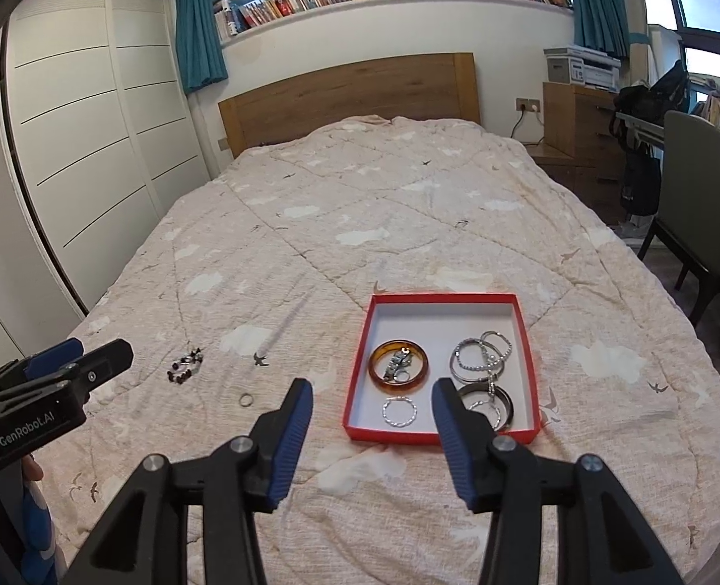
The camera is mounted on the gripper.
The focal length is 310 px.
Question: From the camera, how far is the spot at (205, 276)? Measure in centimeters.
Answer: 65.7 cm.

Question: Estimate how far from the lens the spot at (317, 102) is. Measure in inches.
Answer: 61.4 in.

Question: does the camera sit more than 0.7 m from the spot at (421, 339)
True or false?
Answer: False.

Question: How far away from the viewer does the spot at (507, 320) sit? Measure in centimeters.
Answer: 40.0 cm.

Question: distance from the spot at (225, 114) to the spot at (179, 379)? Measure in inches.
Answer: 73.0 in.

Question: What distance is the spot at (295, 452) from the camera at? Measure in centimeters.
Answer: 8.7 cm.

